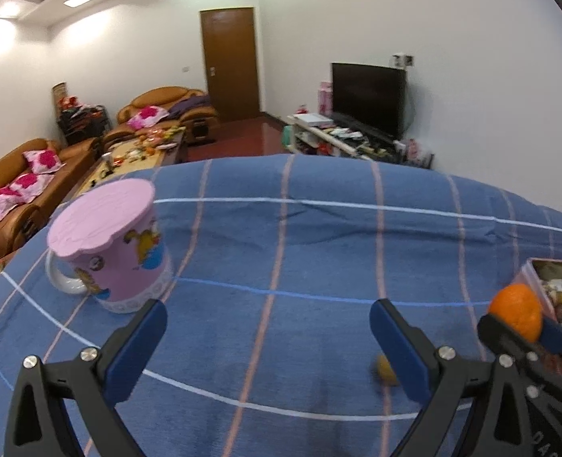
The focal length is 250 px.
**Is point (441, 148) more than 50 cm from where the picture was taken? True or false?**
true

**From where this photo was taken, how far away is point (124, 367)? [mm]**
About 61 mm.

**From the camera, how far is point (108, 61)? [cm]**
It's 244.8 cm away.

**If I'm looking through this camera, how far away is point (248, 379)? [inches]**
It's roughly 5.3 in from the lens.

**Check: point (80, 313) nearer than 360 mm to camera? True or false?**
true

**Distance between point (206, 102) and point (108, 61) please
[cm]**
My estimate is 193.0 cm.

